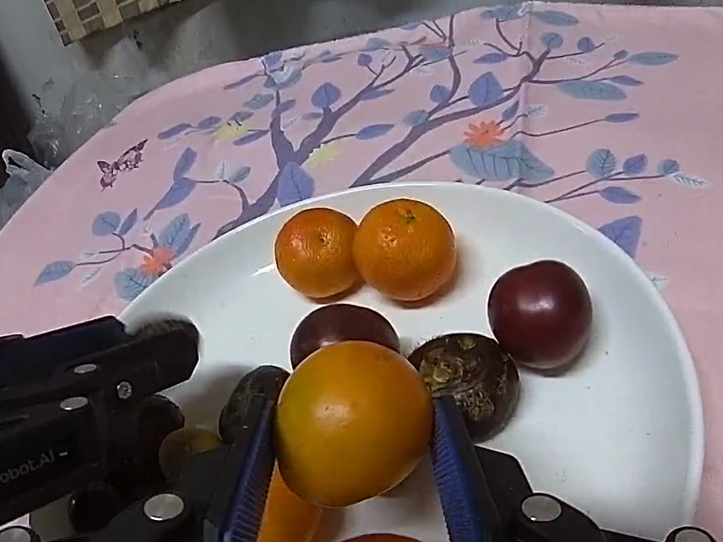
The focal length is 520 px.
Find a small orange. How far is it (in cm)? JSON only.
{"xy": [404, 239], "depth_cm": 21.7}
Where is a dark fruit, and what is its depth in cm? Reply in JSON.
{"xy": [540, 303], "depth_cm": 16.9}
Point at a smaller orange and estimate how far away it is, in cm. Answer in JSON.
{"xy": [291, 521], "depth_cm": 14.4}
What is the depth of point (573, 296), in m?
0.168
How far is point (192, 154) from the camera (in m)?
0.421
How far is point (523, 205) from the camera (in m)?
0.221
